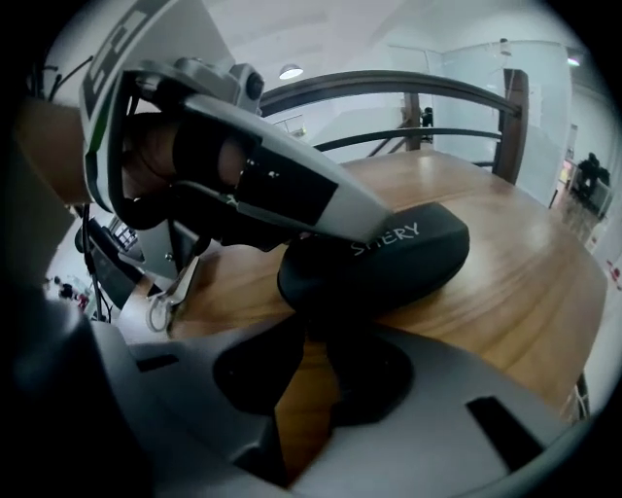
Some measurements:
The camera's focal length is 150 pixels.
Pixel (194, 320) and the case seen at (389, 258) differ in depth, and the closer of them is the case seen at (389, 258).
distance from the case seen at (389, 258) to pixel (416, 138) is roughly 2.349 metres
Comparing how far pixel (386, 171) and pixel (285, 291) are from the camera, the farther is pixel (386, 171).
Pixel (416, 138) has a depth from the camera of 1.432 metres.
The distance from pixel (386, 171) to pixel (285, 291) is 0.346 metres.
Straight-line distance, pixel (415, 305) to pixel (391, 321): 0.023 metres.
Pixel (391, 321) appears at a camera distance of 0.093 metres.
